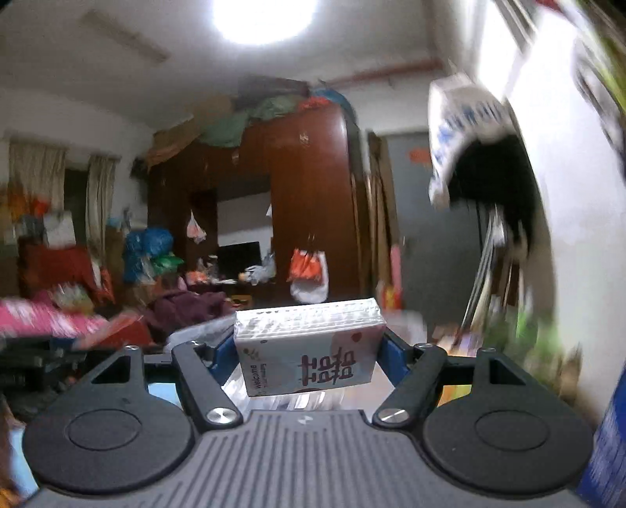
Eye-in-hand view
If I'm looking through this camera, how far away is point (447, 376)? Approximately 8.2cm.
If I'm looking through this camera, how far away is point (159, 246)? Approximately 297.2cm.
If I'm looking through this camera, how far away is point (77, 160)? Approximately 273.6cm.
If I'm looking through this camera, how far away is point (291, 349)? Approximately 11.2cm.
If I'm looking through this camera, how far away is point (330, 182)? Approximately 245.3cm.
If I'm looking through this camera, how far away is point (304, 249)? Approximately 256.2cm.
